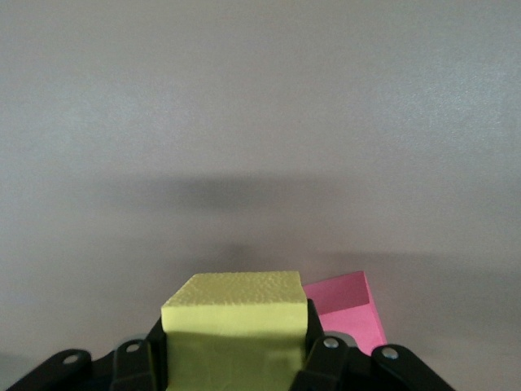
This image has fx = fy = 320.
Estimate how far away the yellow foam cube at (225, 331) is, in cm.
12.7
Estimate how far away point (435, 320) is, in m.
0.250
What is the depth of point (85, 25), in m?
0.288
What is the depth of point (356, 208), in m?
0.253
